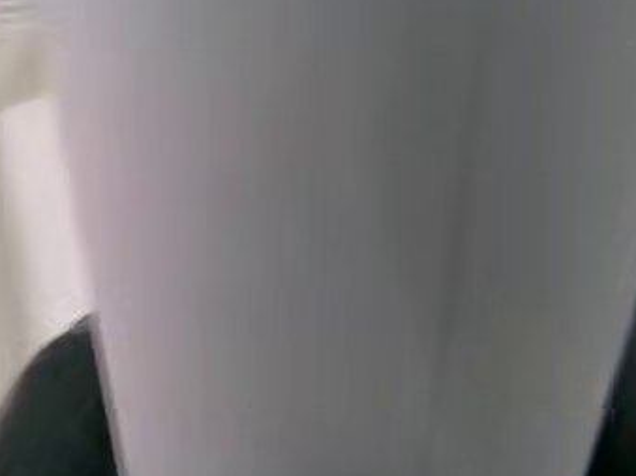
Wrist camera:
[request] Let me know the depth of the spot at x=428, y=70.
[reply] That's 4.8cm.
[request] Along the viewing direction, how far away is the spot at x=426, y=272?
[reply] Looks like 5.4cm.
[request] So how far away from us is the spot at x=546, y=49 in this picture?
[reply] Close to 4.9cm.
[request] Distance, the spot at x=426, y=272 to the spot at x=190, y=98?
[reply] Just about 2.0cm.
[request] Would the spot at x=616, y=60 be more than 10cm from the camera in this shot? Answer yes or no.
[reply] no
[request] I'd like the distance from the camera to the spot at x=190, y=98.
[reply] Looks like 5.0cm.
